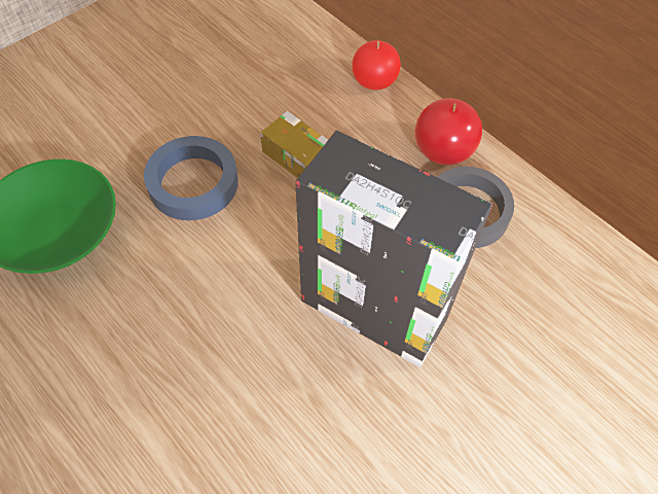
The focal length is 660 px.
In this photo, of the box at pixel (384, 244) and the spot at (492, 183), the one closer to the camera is the box at pixel (384, 244).
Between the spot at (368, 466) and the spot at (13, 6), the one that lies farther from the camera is the spot at (13, 6).
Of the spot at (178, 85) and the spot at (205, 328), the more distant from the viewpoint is the spot at (178, 85).
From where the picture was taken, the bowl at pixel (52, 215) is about 755 mm away.
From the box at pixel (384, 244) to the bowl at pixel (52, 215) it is 428 mm.
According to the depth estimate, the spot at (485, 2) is 2338 mm from the camera.
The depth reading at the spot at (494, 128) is 2035 mm.
